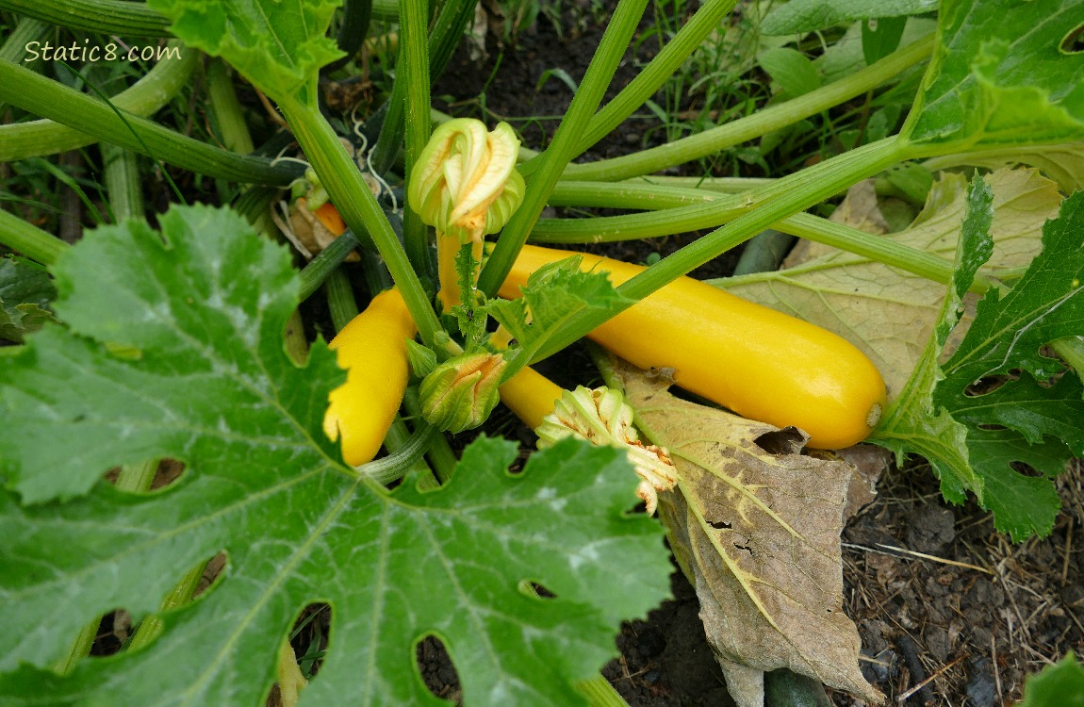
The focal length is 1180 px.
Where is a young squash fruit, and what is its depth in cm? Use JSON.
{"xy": [737, 353], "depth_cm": 55.4}
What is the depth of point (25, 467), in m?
0.38
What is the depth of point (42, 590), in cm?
38.1
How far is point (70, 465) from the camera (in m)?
0.38
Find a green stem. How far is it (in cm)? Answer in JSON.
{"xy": [716, 215], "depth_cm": 52.5}
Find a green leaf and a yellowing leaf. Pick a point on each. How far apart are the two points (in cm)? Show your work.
Green leaf: pixel (926, 376), depth ≈ 49.7 cm
Yellowing leaf: pixel (889, 289), depth ≈ 58.6 cm
Difference in the image plane ≈ 4.3 cm
Depth difference = 58.6 - 49.7 = 8.9 cm
Total distance = √(difference in the image plane² + depth difference²) = √(4.3² + 8.9²) = 9.9 cm
